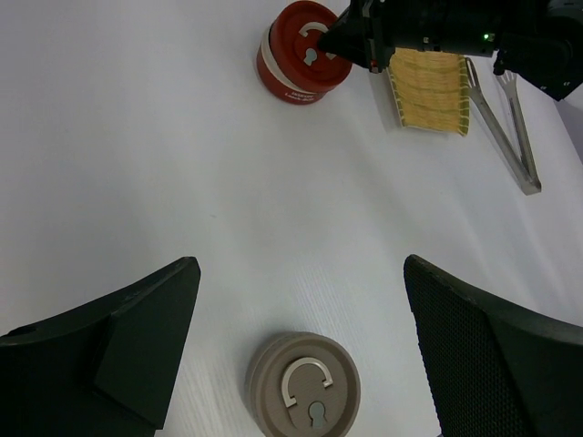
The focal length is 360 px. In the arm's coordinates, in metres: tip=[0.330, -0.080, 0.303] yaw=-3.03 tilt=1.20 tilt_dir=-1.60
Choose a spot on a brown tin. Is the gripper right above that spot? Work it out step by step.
Brown tin: pixel (303, 393)
Spot straight below the gripper: (216, 307)
Error right in the image ≈ 0.086 m
Error up in the image ≈ -0.086 m
Image right, in the arm's axes = (cos(yaw), sin(yaw)) = (cos(-3.03), sin(-3.03)) = (-0.994, -0.111)
Image up, in the arm's axes = (-sin(yaw), cos(yaw)) = (0.111, -0.994)
Move = error right × image right + error up × image up = 0.086 × (-0.994, -0.111) + (-0.086) × (0.111, -0.994) = (-0.095, 0.076) m
New position = tip + move = (0.330, -0.080) + (-0.095, 0.076) = (0.235, -0.004) m
Distance to move = √((-0.095)² + 0.076²) = 0.122 m
Lined up (within 0.02 m)? 0.122 ≥ 0.02, so no
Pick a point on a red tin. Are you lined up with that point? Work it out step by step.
Red tin: pixel (296, 68)
Spot straight below the gripper: (216, 307)
Error right in the image ≈ 0.067 m
Error up in the image ≈ 0.285 m
Image right, in the arm's axes = (cos(yaw), sin(yaw)) = (cos(-3.03), sin(-3.03)) = (-0.994, -0.111)
Image up, in the arm's axes = (-sin(yaw), cos(yaw)) = (0.111, -0.994)
Move = error right × image right + error up × image up = 0.067 × (-0.994, -0.111) + 0.285 × (0.111, -0.994) = (-0.035, -0.291) m
New position = tip + move = (0.330, -0.080) + (-0.035, -0.291) = (0.295, -0.371) m
Distance to move = √((-0.035)² + (-0.291)²) = 0.293 m
Lined up (within 0.02 m)? 0.293 ≥ 0.02, so no
